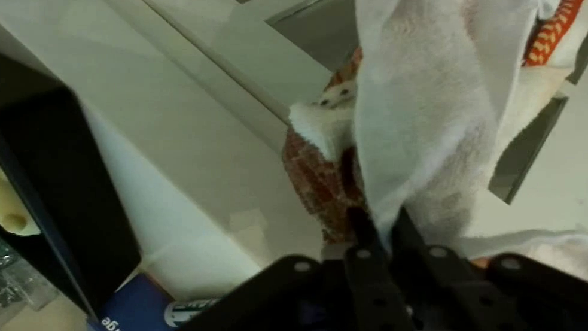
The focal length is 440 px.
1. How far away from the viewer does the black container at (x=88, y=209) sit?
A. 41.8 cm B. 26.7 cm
B. 26.7 cm
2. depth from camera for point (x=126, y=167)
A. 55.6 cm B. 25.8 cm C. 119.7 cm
B. 25.8 cm
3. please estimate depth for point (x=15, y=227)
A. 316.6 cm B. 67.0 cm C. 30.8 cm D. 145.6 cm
C. 30.8 cm
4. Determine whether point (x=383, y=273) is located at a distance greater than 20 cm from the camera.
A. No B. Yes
A. No
